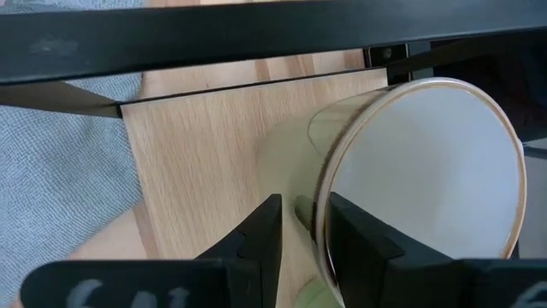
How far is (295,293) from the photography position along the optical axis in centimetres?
22.4

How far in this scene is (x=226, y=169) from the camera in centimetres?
19.7

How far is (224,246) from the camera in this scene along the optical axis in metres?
0.065

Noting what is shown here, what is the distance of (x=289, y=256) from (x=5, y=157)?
20.7cm

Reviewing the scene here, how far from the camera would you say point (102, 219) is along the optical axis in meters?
0.197

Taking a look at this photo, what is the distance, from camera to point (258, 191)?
20.6cm

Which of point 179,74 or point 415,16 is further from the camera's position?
point 179,74

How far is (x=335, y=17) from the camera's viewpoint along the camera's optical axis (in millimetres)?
63

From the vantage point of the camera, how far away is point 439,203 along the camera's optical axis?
13.8cm

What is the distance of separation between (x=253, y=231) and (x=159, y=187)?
0.132m

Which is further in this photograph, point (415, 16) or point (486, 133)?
point (486, 133)

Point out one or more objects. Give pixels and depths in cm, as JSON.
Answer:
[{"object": "shelf board", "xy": [197, 128], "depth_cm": 18.7}, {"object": "cream-white mug", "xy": [410, 171], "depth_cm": 13.5}]

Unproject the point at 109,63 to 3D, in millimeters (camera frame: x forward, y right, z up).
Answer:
(50, -30, 17)

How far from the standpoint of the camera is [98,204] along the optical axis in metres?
0.194

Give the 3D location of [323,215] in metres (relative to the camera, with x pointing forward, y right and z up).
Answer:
(0.097, 0.016, -0.020)

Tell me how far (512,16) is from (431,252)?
0.074m

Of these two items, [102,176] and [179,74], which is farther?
[179,74]

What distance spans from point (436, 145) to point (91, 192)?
21.6cm
